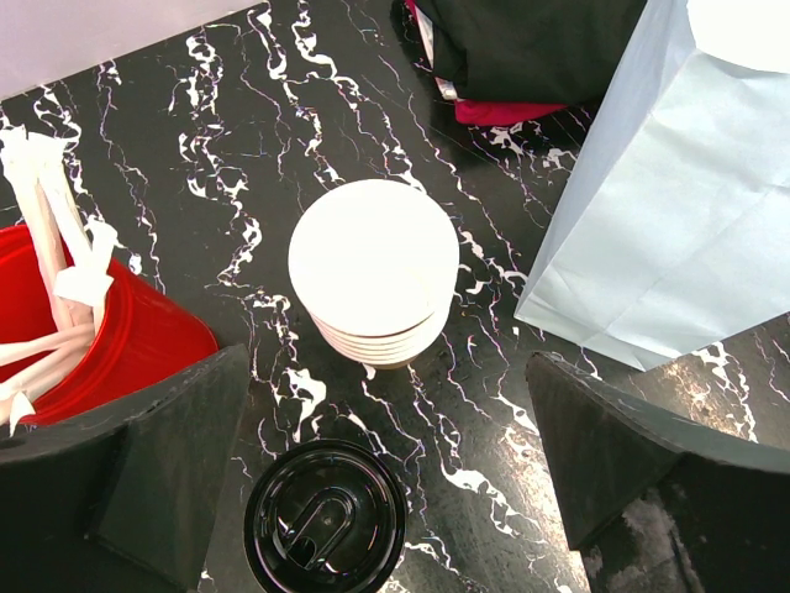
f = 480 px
To guard the red cup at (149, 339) against a sideways collision with the round black plastic lid, on which side of the red cup should a bumper go, right or left?
right
In a horizontally flipped copy of this photo, which side of the round black plastic lid would the red cup be on: left or right?
right
